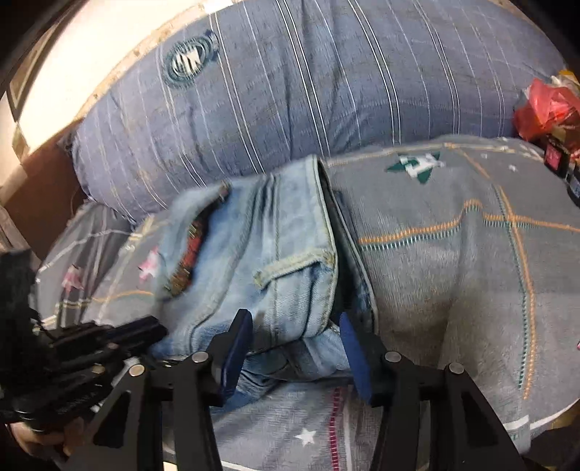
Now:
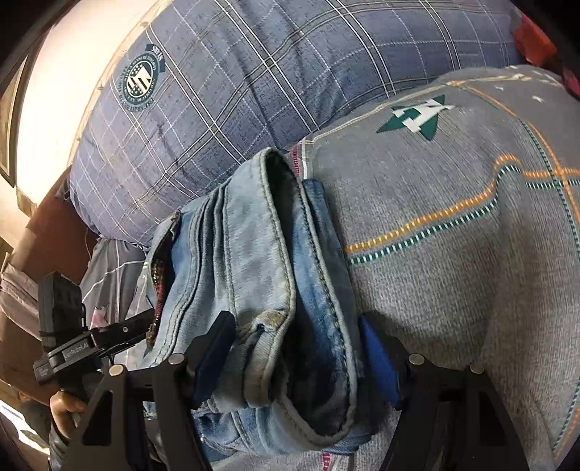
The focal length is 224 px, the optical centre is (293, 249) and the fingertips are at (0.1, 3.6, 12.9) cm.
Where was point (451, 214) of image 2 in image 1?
[430, 230]
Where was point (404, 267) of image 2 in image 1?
[397, 257]
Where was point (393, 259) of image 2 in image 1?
[390, 251]
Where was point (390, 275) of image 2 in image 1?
[388, 261]
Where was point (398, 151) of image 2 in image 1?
[399, 186]
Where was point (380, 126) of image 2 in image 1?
[387, 166]
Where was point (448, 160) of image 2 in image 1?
[433, 199]
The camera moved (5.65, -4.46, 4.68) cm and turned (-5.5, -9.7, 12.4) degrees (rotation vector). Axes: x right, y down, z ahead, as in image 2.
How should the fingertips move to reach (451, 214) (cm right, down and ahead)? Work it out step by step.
Same point in image 1: (430, 230)
Lens distortion: too large to triangulate
Depth ~ 11.4 cm
Right of the camera ~ 10.0 cm
Down from the camera ~ -2.2 cm
From the fingertips = (right, down, depth) - fingertips = (10.0, -2.2, 11.4) - (0.1, 3.6, 12.9) = (9.9, -5.8, -1.5) cm
If I closed now, would that point be between the fingertips? no
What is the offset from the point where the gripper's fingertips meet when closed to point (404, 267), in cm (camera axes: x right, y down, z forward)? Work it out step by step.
Same point in image 1: (397, 257)
Lens distortion: small
With the camera's turn undone = (397, 257) rotated by (5.5, 9.7, -12.4) degrees = (445, 206)
Parallax in y = 206 - 267 = -61 px
Pixels from centre = 206 - 249 = -43 px
Depth = (focal length * move down - pixels from centre * move ahead) / parallax = (224 * (-4.46) - (-43) * 4.68) / (-61) = (-999.04 - (-201.24)) / (-61) = -797.8 / (-61) = 13.1 cm
Right of the camera ~ 7.1 cm
Down from the camera ~ 1.1 cm
From the fingertips = (right, down, depth) - fingertips = (7.1, 1.1, 13.1) - (0.1, 3.6, 12.9) = (7.0, -2.5, 0.2) cm
If I closed now, would that point be between the fingertips? no
